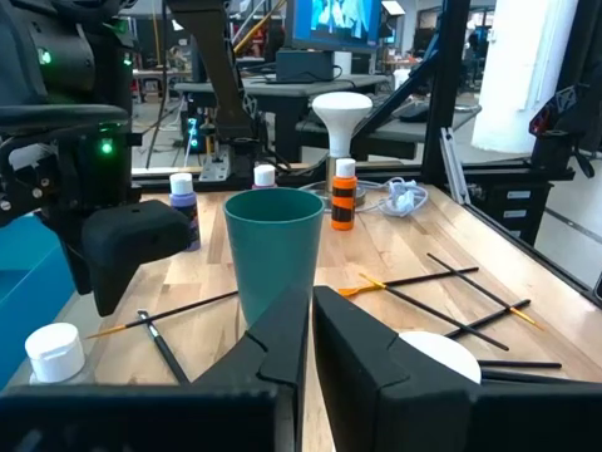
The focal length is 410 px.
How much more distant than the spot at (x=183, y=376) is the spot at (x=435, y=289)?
About 0.130 m.

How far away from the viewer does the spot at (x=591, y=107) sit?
About 0.776 m.

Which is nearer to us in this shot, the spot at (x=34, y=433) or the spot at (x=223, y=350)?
The spot at (x=34, y=433) is closer.

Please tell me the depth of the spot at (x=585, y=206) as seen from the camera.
I'd estimate 2.743 m.

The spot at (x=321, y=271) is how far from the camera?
It's about 0.488 m away.

